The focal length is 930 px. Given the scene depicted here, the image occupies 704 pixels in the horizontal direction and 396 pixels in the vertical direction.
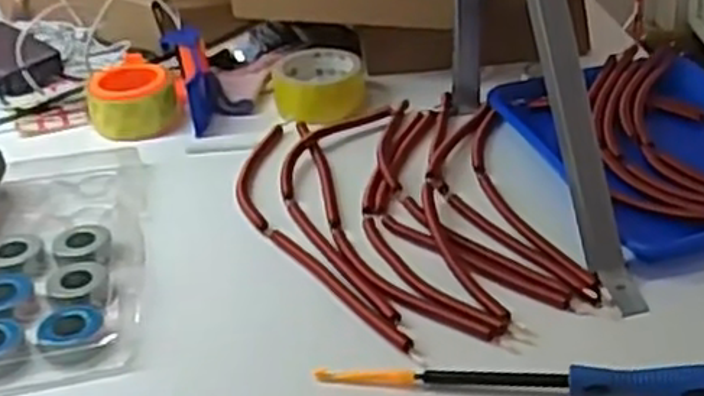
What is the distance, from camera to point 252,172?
0.903 metres

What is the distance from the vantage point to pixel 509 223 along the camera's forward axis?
2.647ft

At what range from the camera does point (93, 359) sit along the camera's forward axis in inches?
27.77

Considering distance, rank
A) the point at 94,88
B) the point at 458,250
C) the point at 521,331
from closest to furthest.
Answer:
the point at 521,331, the point at 458,250, the point at 94,88

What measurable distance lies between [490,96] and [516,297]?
30.3 centimetres

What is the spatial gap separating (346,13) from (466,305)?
1.460ft

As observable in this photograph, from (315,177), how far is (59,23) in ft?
1.495

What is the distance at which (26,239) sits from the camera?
32.31 inches

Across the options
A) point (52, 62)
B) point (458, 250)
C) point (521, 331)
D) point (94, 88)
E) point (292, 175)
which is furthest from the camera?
point (52, 62)

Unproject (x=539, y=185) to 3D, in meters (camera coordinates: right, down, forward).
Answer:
(0.172, -0.011, 0.839)

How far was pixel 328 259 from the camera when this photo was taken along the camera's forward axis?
0.782 metres

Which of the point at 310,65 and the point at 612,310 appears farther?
the point at 310,65

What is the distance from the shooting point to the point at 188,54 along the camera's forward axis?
1.071m

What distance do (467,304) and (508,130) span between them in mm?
261

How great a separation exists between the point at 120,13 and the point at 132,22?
0.053ft

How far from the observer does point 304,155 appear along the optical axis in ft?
3.013

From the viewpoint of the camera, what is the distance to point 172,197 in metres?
0.870

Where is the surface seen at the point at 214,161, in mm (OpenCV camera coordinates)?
(-128, -36, 923)

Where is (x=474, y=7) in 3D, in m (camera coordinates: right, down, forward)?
(0.122, -0.189, 0.917)

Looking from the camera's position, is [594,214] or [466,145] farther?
[466,145]

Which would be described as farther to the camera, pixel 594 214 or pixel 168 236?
pixel 168 236

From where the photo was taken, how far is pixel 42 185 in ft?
2.952

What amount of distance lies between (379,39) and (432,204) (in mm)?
316
